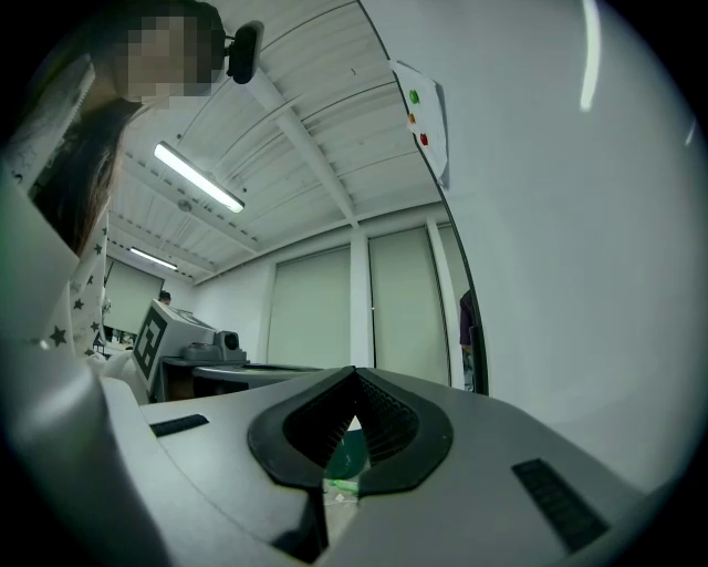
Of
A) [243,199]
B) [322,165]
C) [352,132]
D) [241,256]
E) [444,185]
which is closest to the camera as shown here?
[444,185]

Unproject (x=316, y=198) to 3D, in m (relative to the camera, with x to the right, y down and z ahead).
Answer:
(-0.484, -1.051, 1.976)

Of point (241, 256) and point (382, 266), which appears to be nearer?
point (382, 266)

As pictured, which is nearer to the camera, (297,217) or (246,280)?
(297,217)

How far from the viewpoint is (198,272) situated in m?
3.25

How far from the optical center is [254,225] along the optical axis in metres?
2.34

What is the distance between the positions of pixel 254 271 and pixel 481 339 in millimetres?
3271

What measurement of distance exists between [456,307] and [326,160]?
6.567 ft

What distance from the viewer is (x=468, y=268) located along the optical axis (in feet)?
0.79

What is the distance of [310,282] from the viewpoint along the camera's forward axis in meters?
2.39

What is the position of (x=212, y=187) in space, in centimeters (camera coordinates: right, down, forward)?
(-139.9, -92.3, 122.5)

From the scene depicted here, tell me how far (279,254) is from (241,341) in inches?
62.99

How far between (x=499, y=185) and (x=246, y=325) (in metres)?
3.13

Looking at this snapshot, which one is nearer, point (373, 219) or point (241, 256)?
point (373, 219)

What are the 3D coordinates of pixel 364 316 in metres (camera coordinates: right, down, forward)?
(0.105, 0.385, 1.826)

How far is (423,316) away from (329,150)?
77.90 inches

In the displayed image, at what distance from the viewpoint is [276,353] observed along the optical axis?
2.22 m

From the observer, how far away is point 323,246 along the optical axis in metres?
2.41

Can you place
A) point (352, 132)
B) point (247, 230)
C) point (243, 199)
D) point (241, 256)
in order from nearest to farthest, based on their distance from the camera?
1. point (352, 132)
2. point (243, 199)
3. point (247, 230)
4. point (241, 256)

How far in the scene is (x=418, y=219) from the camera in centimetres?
193.8

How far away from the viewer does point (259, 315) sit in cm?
239.2

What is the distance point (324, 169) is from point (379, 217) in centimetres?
94.6

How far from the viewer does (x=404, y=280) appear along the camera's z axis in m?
1.91
